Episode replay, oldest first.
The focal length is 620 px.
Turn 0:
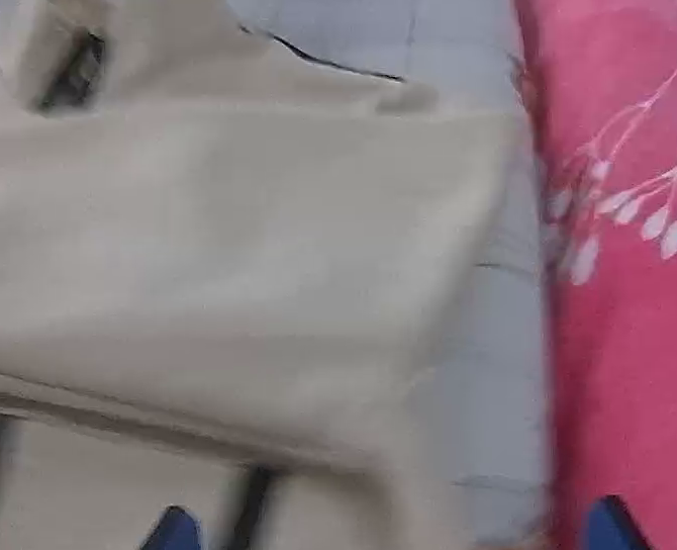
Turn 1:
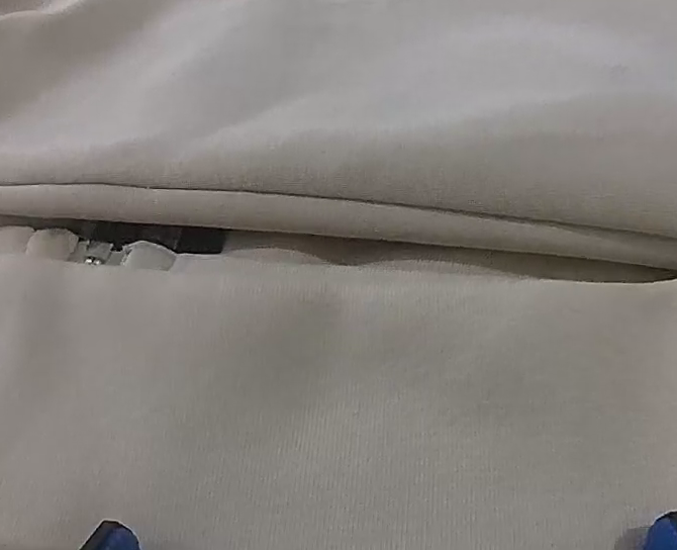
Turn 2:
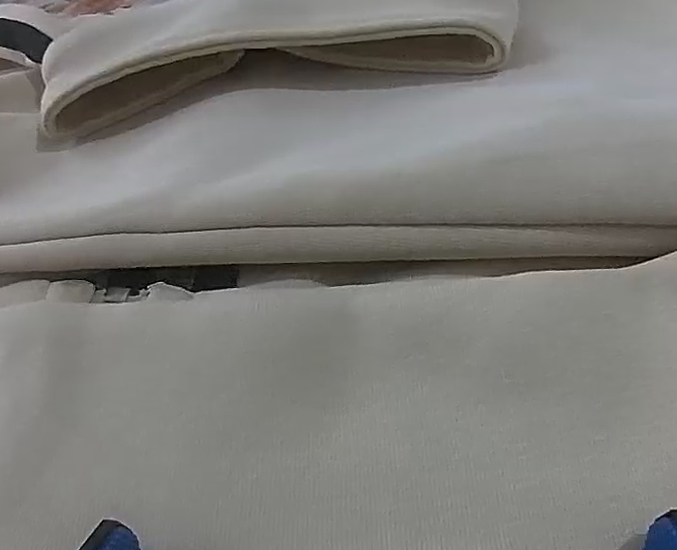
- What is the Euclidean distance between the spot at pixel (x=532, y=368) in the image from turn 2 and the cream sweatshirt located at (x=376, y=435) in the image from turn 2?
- 3.9cm
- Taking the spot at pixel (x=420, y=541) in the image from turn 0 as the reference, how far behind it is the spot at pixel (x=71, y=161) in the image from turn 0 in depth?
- 12.2cm
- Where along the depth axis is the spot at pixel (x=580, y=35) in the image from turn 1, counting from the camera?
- 16.6cm
